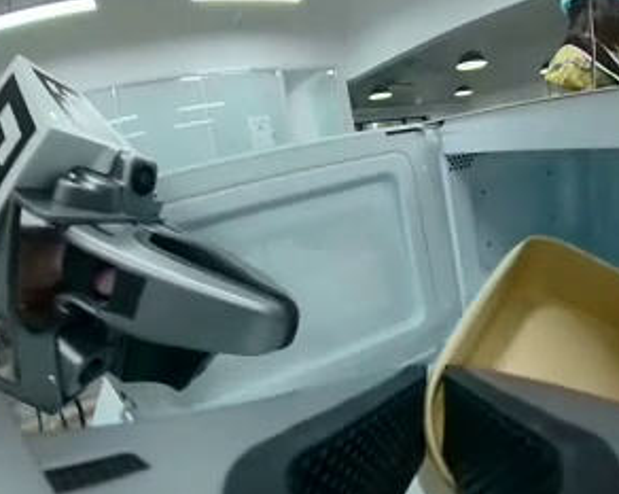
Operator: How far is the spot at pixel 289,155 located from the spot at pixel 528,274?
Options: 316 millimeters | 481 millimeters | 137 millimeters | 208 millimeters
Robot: 208 millimeters
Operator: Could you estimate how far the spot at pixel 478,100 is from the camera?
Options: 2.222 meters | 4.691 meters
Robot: 4.691 meters
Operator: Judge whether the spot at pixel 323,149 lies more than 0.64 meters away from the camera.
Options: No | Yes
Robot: No
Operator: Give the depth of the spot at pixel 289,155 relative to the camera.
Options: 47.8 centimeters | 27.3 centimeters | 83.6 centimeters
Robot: 27.3 centimeters
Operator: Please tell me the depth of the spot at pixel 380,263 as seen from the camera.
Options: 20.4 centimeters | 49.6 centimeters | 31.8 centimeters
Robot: 31.8 centimeters
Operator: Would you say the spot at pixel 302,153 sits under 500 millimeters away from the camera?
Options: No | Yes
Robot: Yes
